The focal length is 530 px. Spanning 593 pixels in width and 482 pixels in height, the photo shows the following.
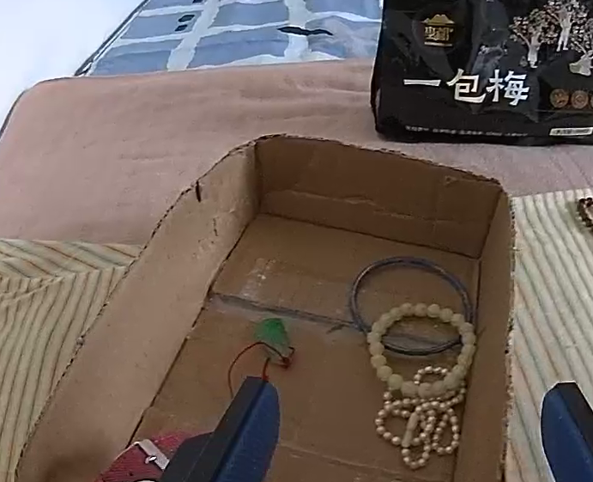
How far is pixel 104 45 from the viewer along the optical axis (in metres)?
0.747

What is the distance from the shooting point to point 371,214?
335 millimetres

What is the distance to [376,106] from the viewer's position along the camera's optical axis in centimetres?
43.8

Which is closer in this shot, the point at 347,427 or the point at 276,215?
the point at 347,427

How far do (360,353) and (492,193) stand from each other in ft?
0.390

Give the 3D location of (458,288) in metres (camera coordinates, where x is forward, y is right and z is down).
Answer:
(0.299, 0.094, 0.028)

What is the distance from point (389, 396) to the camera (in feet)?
0.824

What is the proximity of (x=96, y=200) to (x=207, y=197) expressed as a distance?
0.143m

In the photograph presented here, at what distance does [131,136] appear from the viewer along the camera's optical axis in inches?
18.55

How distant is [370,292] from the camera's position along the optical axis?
0.305 metres

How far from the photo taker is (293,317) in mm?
293

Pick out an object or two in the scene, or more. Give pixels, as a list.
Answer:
- red cord [276, 337]

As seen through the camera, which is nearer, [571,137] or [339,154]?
[339,154]

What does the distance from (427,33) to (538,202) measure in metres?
0.161

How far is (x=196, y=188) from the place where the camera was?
0.294 m

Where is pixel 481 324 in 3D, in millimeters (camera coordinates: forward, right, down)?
(265, 96, 44)

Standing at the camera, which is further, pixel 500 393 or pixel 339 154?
pixel 339 154

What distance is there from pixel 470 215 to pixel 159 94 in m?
0.358
